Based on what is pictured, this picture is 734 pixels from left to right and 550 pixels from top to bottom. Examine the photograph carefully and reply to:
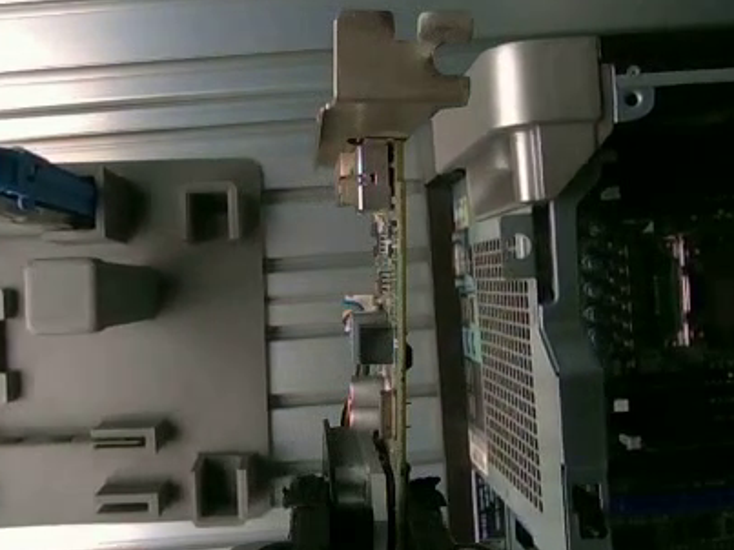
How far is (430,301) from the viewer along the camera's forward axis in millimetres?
420

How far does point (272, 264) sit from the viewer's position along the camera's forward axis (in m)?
0.417

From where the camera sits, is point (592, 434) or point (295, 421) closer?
point (592, 434)

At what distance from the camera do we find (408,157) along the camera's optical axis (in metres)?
0.423

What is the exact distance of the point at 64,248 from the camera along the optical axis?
40.1cm

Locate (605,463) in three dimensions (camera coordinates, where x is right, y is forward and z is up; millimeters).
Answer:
(84, 257, -67)

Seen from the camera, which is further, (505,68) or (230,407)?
(230,407)

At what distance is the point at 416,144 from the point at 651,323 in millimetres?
167

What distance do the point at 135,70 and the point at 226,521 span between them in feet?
0.855

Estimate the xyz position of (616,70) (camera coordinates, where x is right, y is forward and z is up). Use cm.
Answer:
(8.8, 25.9, 7.2)

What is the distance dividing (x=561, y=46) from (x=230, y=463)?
0.273m

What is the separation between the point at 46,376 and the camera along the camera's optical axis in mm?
400

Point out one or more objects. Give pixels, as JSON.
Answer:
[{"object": "gpu", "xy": [385, 334]}]

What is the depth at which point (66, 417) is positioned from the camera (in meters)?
0.401

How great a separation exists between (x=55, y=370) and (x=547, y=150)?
298mm

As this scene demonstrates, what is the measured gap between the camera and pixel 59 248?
0.401 m

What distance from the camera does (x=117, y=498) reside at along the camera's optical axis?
38.1 cm

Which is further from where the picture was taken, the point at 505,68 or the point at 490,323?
the point at 490,323
